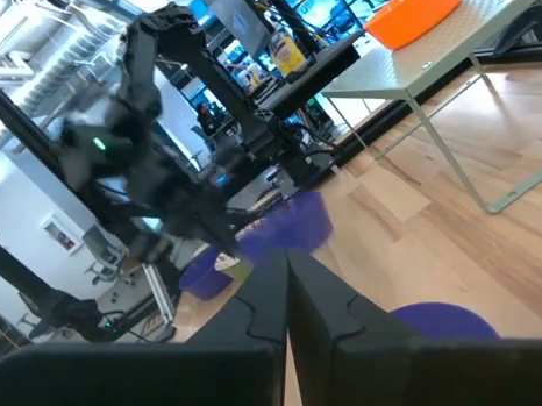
The orange mini bowl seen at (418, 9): still ahead of the fingertips after they advance 30 in in the direction they face?
a) No b) Yes
a
Up or down relative to the camera picture to get the arm pointing at the orange mini bowl?
a) down b) up
b
what sideways move puts the gripper in line with the orange mini bowl?
a) 7.1 in to the left b) 7.1 in to the right
b
